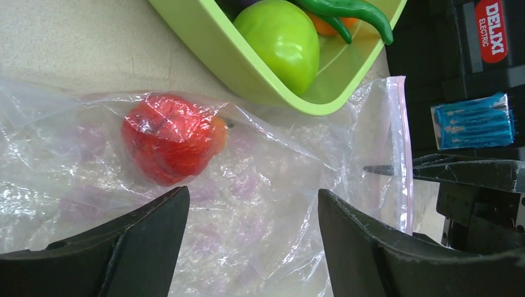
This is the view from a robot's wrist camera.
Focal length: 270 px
**Question:** Straight-line distance, gripper fingertips to the green tray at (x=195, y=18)?
**Answer:** About 4.4 inches.

